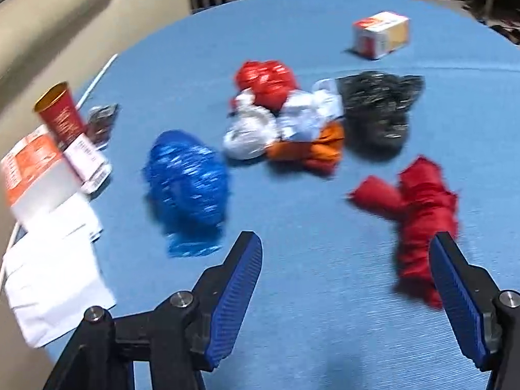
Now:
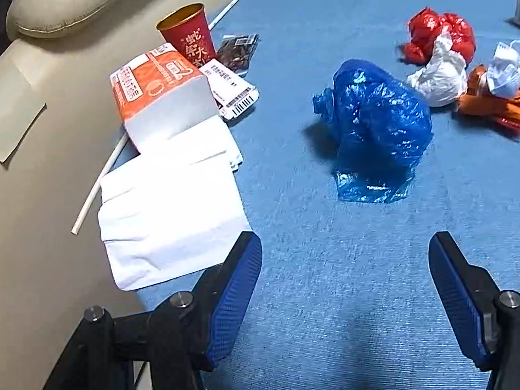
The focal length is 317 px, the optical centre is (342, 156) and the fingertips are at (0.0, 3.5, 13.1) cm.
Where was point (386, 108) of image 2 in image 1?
[182, 177]
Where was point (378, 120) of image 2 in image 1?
[178, 188]
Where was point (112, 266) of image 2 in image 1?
[21, 328]
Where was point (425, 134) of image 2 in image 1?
[218, 193]
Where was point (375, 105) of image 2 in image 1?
[174, 176]
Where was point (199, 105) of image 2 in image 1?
[64, 185]
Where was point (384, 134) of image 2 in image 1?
[184, 199]
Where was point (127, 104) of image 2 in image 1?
[11, 190]
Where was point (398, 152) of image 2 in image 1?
[199, 213]
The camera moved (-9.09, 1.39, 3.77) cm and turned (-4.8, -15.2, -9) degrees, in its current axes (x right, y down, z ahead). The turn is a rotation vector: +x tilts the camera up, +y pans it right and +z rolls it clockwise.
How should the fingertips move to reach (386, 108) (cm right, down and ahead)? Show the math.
Match in image 1: (182, 177)
Lens distortion: too large to triangulate
Depth ≈ 21.1 cm
Right of the camera = (x - centre x) * depth / focal length = (386 - 342) * 21.1 / 317 = 2.9 cm
Down from the camera = (y - centre y) * depth / focal length = (108 - 156) * 21.1 / 317 = -3.2 cm
From the fingertips = (right, down, depth) - fingertips = (2.9, -3.2, 21.1) - (0.0, 3.5, 13.1) = (2.9, -6.7, 8.0) cm
If I closed now, would that point be between the fingertips? no
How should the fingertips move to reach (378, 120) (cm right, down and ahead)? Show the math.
Match in image 1: (178, 188)
Lens distortion: too large to triangulate
Depth ≈ 21.3 cm
Right of the camera = (x - centre x) * depth / focal length = (378 - 342) * 21.3 / 317 = 2.4 cm
Down from the camera = (y - centre y) * depth / focal length = (120 - 156) * 21.3 / 317 = -2.4 cm
From the fingertips = (right, down, depth) - fingertips = (2.4, -2.4, 21.3) - (0.0, 3.5, 13.1) = (2.4, -5.9, 8.2) cm
If I closed now, would that point be between the fingertips? no
